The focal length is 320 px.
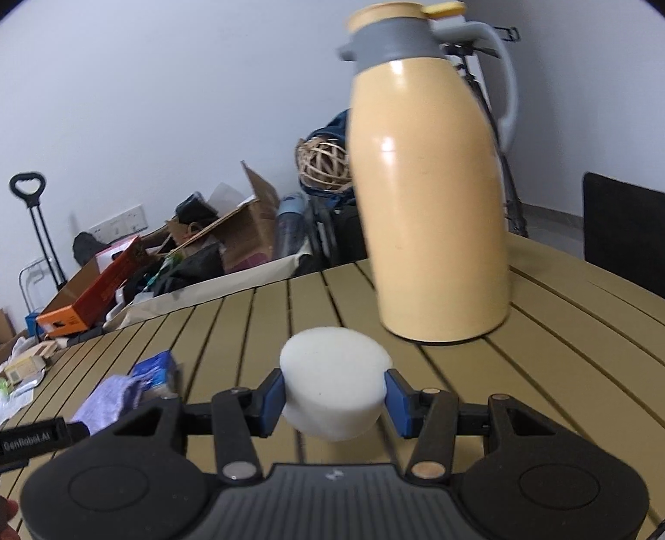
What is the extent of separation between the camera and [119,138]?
92.0 cm

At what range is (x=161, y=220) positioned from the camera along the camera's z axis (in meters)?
1.041

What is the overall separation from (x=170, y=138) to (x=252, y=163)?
12.67 inches

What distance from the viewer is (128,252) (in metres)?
0.763

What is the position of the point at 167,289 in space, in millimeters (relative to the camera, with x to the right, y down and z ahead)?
(-326, 33, 577)

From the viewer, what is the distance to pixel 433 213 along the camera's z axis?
242 mm

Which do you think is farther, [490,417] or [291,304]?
[291,304]

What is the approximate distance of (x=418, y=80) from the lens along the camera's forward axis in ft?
0.718

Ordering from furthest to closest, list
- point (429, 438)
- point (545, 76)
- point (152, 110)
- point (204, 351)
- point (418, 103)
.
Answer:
1. point (545, 76)
2. point (152, 110)
3. point (204, 351)
4. point (418, 103)
5. point (429, 438)

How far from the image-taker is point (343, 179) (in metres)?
0.929

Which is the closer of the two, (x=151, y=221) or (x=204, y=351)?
(x=204, y=351)

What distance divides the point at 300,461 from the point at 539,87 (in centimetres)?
259.9

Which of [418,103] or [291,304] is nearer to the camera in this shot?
[418,103]

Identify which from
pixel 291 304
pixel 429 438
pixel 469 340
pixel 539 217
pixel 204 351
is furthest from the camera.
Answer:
pixel 539 217

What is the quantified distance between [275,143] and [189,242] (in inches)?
21.93

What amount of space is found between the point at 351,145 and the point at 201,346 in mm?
306

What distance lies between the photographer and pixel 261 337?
375mm

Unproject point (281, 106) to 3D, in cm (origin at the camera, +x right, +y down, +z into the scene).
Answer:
(-17.4, -57.0, 100.1)

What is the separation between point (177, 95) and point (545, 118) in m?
2.298

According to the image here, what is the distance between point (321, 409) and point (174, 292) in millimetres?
557

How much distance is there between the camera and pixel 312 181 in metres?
0.952

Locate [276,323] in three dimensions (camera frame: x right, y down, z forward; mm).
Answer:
(-72, 68, 403)

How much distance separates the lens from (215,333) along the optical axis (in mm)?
422
